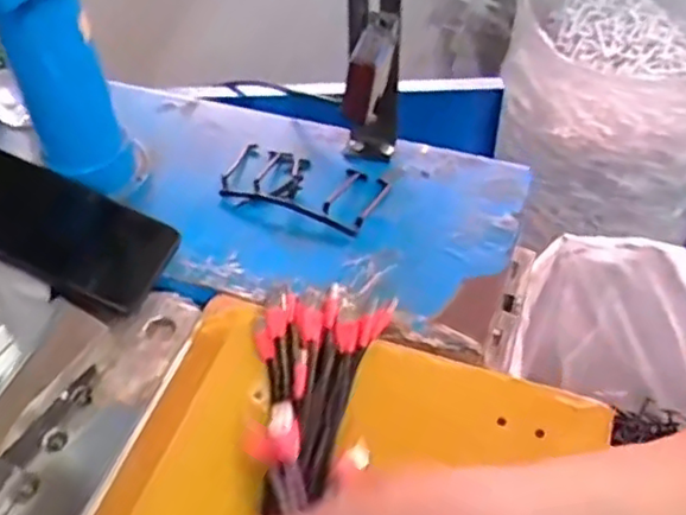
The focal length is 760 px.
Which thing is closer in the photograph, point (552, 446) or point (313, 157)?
point (552, 446)

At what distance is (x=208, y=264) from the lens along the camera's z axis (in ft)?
1.747

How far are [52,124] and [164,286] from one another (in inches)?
5.41

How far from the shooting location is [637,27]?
1059mm

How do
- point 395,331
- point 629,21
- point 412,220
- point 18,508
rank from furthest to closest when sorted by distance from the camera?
1. point 629,21
2. point 412,220
3. point 395,331
4. point 18,508

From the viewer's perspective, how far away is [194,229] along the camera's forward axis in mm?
548

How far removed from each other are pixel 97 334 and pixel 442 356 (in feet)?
0.704

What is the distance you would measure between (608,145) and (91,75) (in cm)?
77.0

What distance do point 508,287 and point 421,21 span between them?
37.07 inches

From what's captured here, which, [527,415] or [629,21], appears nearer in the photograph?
[527,415]

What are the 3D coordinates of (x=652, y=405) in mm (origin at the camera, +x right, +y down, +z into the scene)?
(396, 188, 1010)

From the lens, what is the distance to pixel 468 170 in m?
0.588

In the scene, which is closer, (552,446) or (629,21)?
(552,446)

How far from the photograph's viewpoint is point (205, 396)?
1.529 ft

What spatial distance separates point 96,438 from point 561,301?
2.089 ft

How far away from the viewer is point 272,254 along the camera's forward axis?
1.768 feet

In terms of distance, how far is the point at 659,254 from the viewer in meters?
0.824

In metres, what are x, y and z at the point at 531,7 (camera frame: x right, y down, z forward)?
(0.268, -0.358, 1.081)

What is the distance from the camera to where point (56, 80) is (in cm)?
49.5

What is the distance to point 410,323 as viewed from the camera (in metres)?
0.491

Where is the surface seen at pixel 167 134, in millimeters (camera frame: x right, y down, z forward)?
(-147, -103, 624)

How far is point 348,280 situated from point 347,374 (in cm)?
8.0

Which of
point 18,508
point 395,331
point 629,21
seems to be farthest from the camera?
point 629,21
